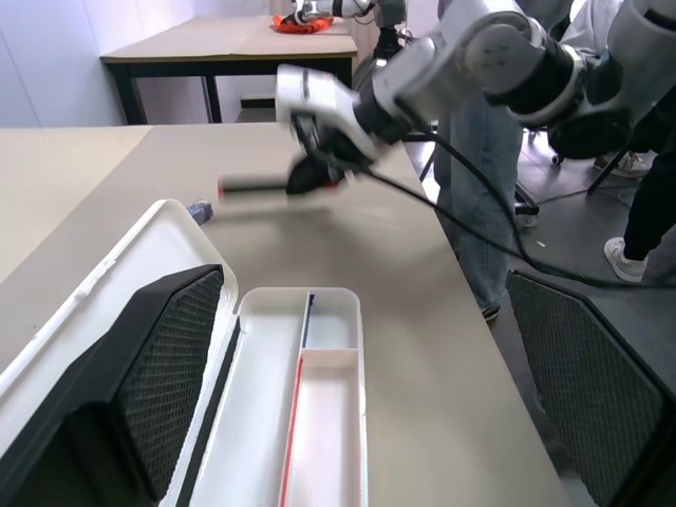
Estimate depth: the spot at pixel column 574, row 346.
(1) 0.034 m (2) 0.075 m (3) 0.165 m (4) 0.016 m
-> 2
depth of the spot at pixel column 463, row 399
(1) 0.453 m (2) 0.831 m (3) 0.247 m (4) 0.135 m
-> 3
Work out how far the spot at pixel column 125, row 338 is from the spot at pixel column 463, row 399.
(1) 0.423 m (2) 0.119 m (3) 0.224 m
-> 3
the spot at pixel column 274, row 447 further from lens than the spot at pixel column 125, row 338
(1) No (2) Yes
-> 2
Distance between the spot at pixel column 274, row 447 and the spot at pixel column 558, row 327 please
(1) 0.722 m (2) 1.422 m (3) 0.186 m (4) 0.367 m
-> 3
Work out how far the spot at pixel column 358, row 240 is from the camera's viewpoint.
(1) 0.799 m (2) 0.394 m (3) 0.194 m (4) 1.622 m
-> 2
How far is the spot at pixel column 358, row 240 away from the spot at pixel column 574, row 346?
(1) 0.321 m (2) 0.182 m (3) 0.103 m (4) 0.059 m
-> 1
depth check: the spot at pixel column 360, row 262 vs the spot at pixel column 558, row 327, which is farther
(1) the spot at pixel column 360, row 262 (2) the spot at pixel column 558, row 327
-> 1
